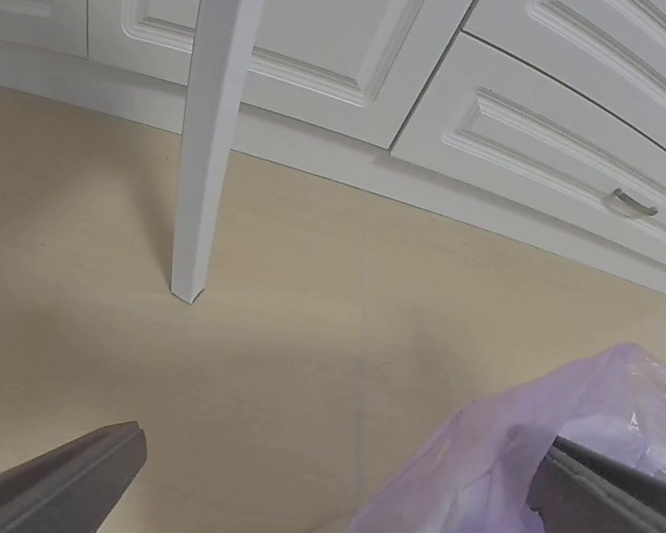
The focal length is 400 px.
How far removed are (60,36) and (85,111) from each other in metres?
0.117

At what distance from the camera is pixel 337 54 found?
15.77 inches

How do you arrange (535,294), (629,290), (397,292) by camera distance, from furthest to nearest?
(629,290), (535,294), (397,292)

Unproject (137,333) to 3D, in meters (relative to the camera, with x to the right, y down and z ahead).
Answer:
(-0.180, 0.064, 0.345)

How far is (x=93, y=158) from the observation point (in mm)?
436

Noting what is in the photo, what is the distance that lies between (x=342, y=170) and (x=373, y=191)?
60 mm

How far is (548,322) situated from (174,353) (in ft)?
1.682

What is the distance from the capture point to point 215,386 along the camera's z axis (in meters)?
0.345

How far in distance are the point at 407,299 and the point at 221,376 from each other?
0.242m

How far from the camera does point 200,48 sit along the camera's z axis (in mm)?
186

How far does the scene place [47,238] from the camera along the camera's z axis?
1.176ft

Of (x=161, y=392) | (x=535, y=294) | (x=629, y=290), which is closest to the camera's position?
(x=161, y=392)

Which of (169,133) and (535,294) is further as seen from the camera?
(535,294)

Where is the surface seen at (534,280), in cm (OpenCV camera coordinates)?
(32.4, 2.5, 60.3)

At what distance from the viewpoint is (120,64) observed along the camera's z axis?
410 millimetres

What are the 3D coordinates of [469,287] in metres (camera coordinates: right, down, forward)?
(0.188, 0.030, 0.537)

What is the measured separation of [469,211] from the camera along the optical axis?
59.1 centimetres

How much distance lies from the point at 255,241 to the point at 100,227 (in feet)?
0.572

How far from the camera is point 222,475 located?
0.304 m

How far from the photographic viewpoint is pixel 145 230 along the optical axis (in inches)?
16.13

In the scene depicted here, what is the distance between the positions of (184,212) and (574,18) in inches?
17.11

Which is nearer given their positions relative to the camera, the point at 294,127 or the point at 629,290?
the point at 294,127

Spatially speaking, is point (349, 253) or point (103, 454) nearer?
point (103, 454)
